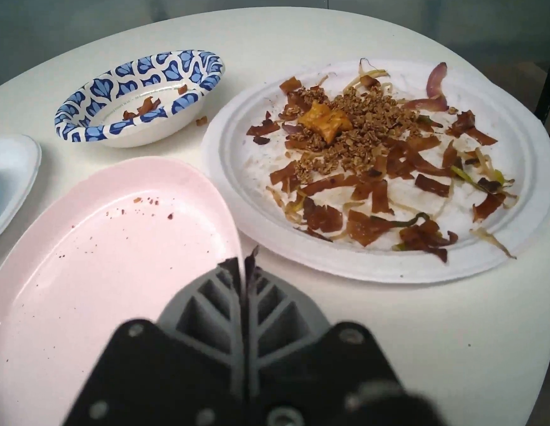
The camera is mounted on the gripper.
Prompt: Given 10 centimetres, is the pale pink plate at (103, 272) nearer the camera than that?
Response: no

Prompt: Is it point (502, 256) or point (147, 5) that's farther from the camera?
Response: point (147, 5)

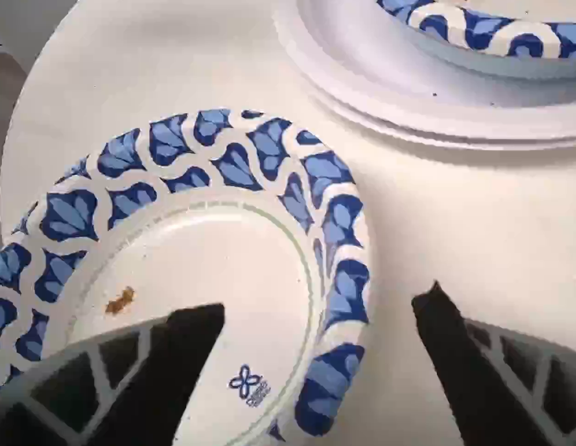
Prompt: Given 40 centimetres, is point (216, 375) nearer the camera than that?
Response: yes

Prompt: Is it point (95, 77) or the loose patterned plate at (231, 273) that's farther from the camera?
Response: point (95, 77)

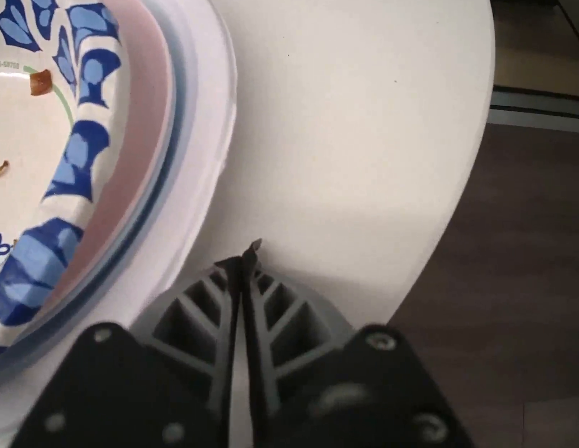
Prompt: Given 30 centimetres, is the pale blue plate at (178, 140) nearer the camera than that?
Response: yes

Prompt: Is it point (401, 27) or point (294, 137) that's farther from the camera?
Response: point (401, 27)

